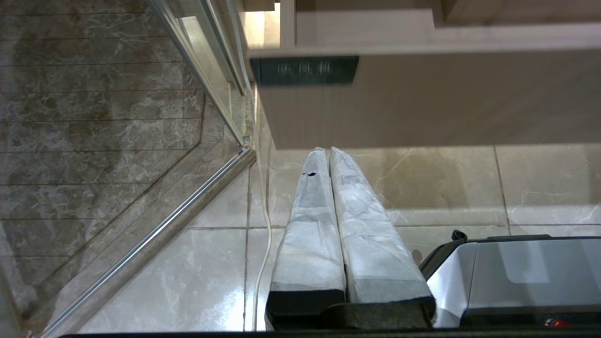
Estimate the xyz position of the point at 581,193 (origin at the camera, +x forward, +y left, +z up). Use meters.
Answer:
(0.665, -0.624, -0.040)

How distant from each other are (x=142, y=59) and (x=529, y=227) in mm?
979

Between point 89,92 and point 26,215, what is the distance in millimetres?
307

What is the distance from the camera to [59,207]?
0.661 metres

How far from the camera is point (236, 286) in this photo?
24.62 inches

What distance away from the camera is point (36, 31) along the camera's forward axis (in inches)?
31.02

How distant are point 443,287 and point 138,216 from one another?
1.941 feet

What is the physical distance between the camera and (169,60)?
2.478 ft

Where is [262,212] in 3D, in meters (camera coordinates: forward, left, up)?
(0.671, 0.079, -0.084)

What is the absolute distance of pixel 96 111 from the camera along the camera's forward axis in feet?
2.363

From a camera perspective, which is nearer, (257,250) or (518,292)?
(518,292)

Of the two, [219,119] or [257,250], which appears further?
[219,119]

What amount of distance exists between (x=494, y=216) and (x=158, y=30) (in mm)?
913

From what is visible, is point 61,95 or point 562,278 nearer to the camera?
point 562,278

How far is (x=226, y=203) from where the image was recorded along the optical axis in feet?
2.216

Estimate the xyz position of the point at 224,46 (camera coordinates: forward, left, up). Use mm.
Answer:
(533, 130, 225)

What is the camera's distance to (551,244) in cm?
41.3

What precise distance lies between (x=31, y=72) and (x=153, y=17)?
0.365 m

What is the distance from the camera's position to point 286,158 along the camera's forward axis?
0.708m

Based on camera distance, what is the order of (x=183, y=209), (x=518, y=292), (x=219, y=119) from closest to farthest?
1. (x=518, y=292)
2. (x=183, y=209)
3. (x=219, y=119)

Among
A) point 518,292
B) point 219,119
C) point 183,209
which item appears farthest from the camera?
point 219,119

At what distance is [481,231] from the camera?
2.105 feet

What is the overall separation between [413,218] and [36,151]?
862mm
